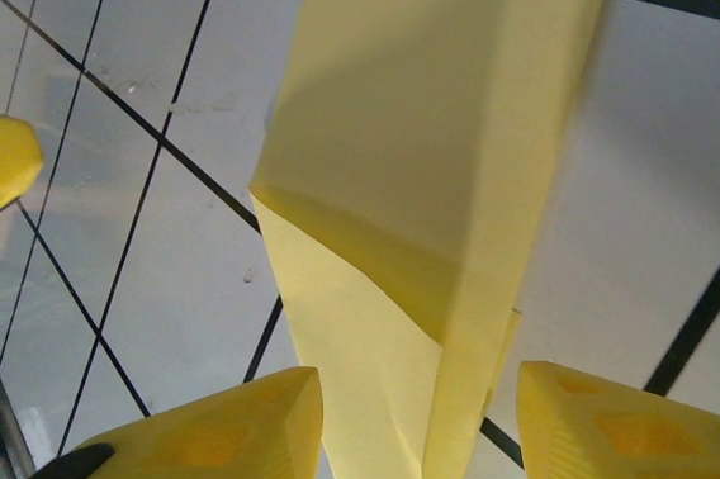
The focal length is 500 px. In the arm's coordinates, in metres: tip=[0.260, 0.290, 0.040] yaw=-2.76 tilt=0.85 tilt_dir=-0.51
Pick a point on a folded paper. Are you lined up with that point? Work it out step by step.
Folded paper: pixel (431, 150)
Going straight down, the gripper lands at: (485, 369)
Gap right in the picture ≈ -0.013 m
Gap up in the picture ≈ 0.055 m
Picture right, in the arm's axes = (cos(yaw), sin(yaw)) = (cos(-2.76), sin(-2.76)) = (-0.928, -0.372)
Picture up, in the arm's axes = (-sin(yaw), cos(yaw)) = (0.372, -0.928)
Move = gap right * picture right + gap up * picture up = -0.013 * (-0.928, -0.372) + 0.055 * (0.372, -0.928) = (0.033, -0.046) m
Target = tip + move = (0.260, 0.290) + (0.033, -0.046) = (0.293, 0.244) m
Distance to move = sqrt(0.033^2 + (-0.046)^2) = 0.057 m
Lined up (within 0.02 m)? 0.057 >= 0.02, so no
